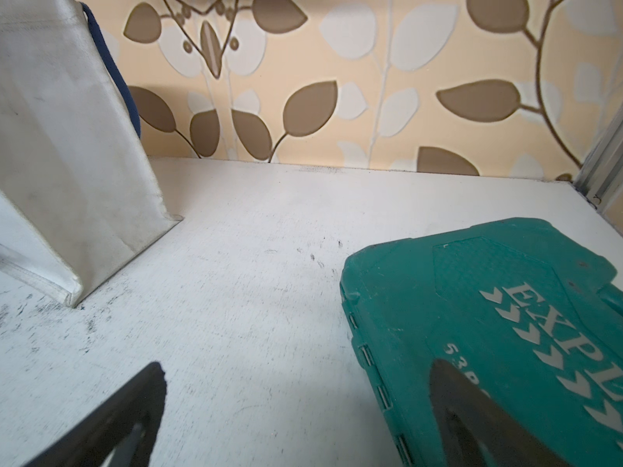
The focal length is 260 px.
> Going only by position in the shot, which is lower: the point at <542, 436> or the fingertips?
the point at <542, 436>
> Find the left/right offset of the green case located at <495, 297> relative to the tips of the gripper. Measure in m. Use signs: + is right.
0.136
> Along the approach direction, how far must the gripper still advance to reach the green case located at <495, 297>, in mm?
78
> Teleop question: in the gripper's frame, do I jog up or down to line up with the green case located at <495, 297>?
down
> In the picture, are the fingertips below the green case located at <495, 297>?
yes
